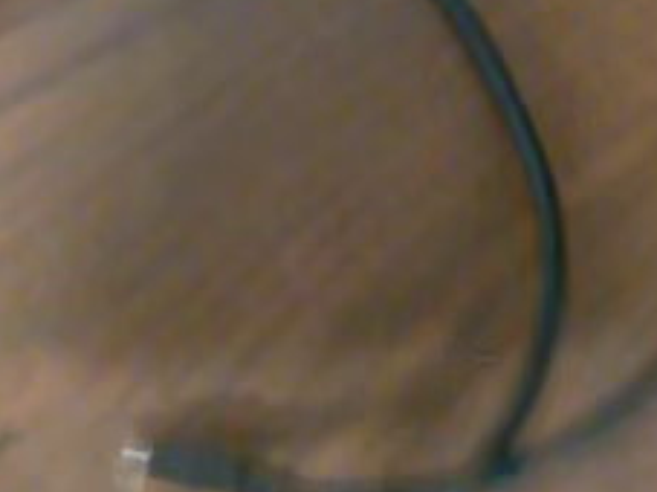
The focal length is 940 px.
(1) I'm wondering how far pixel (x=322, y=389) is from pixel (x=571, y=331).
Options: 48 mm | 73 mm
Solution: 48 mm
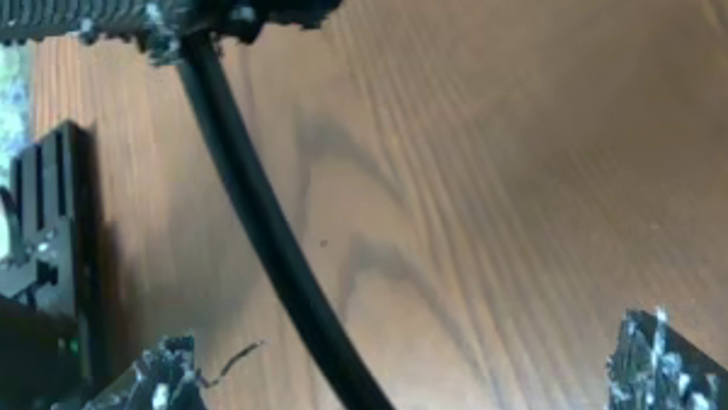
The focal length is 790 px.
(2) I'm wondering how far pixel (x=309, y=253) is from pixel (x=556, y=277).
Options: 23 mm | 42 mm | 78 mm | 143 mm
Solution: 143 mm
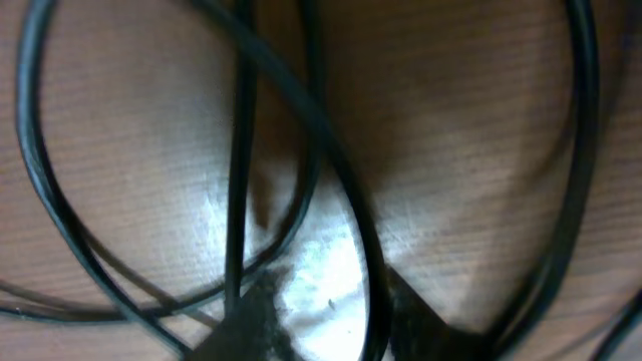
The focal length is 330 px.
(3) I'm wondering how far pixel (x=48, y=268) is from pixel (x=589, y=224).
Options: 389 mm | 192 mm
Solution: 192 mm
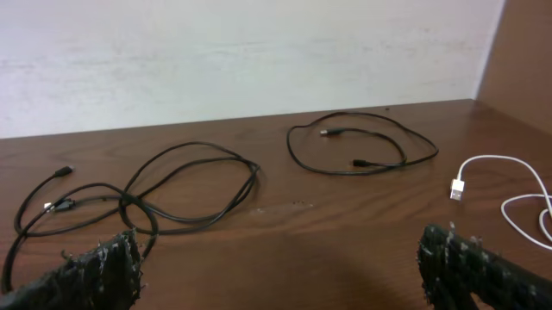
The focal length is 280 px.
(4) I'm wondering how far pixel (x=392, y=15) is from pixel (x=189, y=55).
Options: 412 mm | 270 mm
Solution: 412 mm
